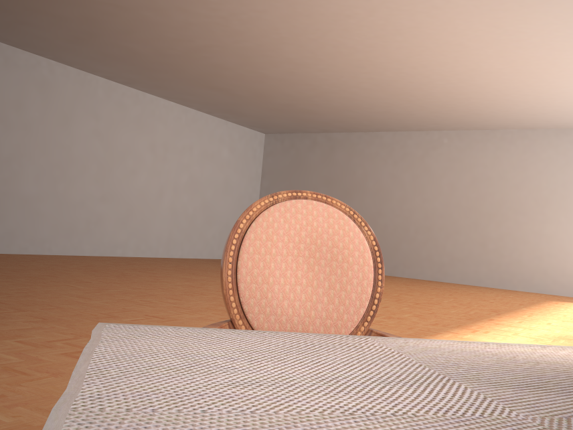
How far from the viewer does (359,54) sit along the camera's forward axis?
33.1 ft

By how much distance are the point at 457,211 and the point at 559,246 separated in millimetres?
2606

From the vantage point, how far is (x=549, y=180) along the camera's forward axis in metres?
14.3

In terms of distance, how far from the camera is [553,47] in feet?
29.1

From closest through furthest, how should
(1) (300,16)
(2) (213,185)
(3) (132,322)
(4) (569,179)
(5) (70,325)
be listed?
(5) (70,325), (3) (132,322), (1) (300,16), (4) (569,179), (2) (213,185)

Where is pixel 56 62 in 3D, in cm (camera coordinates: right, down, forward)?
(-475, -315, 1243)

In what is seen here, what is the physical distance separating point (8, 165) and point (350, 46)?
695 cm

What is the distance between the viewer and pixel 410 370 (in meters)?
0.66

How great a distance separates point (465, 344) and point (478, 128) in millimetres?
15175

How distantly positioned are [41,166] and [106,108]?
2.14 meters

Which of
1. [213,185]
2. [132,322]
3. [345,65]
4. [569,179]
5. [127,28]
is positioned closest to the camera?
[132,322]

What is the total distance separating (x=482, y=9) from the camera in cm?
777

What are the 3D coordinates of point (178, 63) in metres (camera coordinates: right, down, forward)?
(-2.11, -2.96, 11.68)

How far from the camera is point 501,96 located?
468 inches

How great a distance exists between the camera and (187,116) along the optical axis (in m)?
15.8

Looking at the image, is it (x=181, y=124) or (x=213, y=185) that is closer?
(x=181, y=124)

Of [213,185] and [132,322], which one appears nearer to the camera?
[132,322]

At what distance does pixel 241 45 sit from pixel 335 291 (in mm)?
9430

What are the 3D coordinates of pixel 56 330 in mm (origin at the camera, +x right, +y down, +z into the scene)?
(-1651, 830, 4278)

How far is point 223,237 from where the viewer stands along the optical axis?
57.0 feet

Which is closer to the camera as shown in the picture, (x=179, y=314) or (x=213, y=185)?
(x=179, y=314)

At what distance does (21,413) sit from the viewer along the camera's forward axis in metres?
2.43

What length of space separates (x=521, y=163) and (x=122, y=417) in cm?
1548
